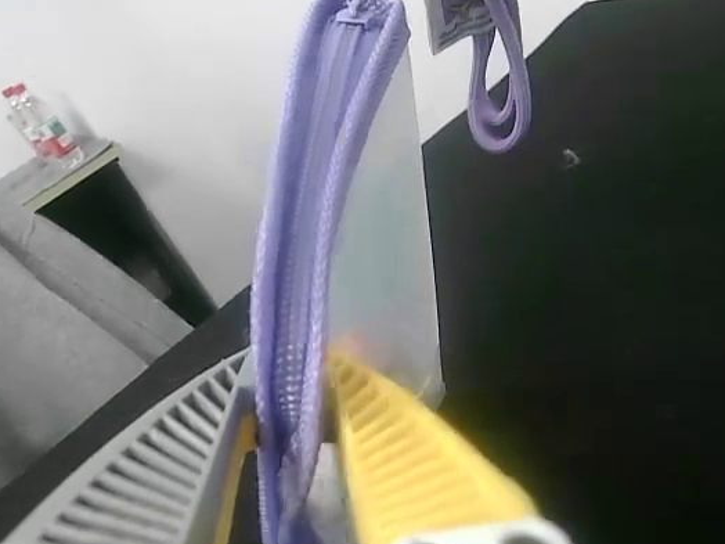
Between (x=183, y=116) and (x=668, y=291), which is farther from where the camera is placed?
(x=183, y=116)

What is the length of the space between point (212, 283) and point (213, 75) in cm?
64.1

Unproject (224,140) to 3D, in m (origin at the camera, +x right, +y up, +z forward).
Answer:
(-0.322, 0.307, 1.446)

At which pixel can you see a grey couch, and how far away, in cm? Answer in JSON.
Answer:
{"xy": [0, 339], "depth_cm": 53.3}

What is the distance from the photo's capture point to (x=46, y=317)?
559 mm

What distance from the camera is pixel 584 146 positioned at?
50.5cm

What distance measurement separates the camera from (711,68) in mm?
513

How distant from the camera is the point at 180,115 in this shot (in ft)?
4.73

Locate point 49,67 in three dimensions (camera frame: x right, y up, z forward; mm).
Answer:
(-720, 471, 1401)

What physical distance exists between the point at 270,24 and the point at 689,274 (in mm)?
988

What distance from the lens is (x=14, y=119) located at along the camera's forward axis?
1.44 meters

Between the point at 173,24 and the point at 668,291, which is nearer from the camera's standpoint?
the point at 668,291

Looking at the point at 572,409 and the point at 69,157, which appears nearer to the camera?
the point at 572,409

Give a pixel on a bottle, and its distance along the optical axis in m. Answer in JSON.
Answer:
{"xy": [43, 130], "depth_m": 1.456}

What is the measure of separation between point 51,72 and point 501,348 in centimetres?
141.1

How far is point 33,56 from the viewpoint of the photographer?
1.39m

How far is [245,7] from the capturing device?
1.15 metres

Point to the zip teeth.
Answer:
[309, 200]

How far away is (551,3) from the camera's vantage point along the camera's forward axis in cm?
75.0

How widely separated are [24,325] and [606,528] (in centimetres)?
49.2
